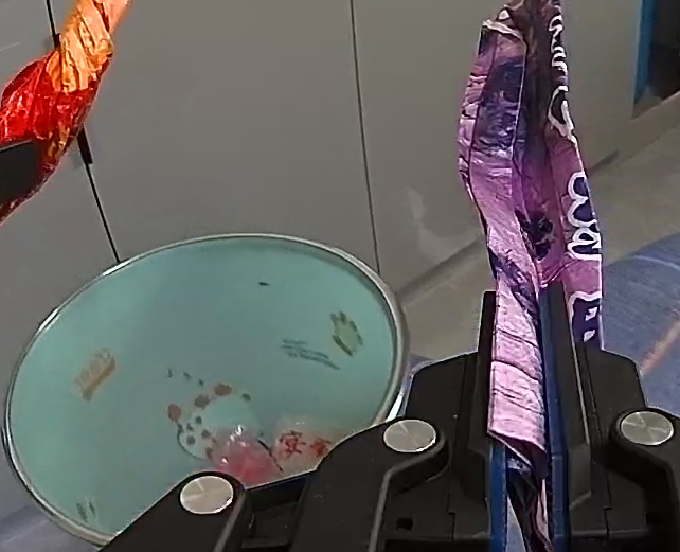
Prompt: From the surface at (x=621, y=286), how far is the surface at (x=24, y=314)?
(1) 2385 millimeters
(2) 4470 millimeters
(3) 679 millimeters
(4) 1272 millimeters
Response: 3

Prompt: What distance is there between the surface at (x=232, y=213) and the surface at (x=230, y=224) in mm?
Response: 15 millimeters.

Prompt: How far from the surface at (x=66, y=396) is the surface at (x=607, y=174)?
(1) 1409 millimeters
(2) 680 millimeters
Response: 1

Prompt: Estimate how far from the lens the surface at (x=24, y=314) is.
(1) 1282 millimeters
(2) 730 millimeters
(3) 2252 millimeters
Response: 2

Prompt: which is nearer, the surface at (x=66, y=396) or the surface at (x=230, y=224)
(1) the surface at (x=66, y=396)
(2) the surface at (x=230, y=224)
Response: 1

